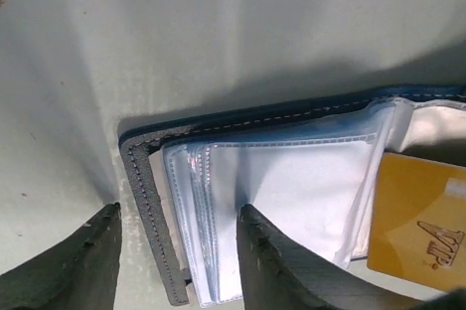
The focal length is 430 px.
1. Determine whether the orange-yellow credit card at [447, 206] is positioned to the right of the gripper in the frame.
Yep.
